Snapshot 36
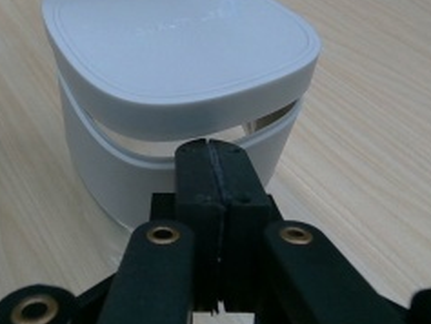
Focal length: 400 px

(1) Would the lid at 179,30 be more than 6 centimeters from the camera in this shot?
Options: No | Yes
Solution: Yes
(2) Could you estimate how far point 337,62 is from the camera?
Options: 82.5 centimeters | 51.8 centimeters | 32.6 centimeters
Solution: 32.6 centimeters
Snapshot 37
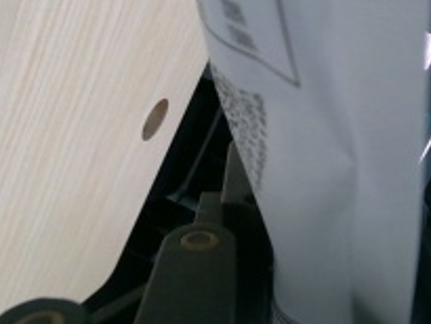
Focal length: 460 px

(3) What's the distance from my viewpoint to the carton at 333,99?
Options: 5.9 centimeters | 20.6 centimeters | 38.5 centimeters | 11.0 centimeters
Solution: 5.9 centimeters
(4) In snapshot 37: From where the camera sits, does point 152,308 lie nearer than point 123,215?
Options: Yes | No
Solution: Yes
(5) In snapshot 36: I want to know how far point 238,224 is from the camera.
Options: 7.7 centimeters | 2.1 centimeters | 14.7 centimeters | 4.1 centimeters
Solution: 7.7 centimeters
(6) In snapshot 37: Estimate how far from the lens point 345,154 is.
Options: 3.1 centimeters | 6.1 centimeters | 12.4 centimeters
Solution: 6.1 centimeters
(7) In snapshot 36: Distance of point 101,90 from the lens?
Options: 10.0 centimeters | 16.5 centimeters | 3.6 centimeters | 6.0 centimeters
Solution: 10.0 centimeters
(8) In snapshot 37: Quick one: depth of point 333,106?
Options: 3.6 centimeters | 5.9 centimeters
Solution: 5.9 centimeters
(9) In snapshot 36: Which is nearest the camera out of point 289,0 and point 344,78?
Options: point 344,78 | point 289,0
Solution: point 344,78
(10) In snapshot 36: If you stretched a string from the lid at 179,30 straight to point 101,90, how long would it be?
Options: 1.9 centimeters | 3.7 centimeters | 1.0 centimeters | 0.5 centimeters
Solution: 3.7 centimeters
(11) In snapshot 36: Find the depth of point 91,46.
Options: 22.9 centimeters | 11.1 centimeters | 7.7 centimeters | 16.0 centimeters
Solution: 11.1 centimeters
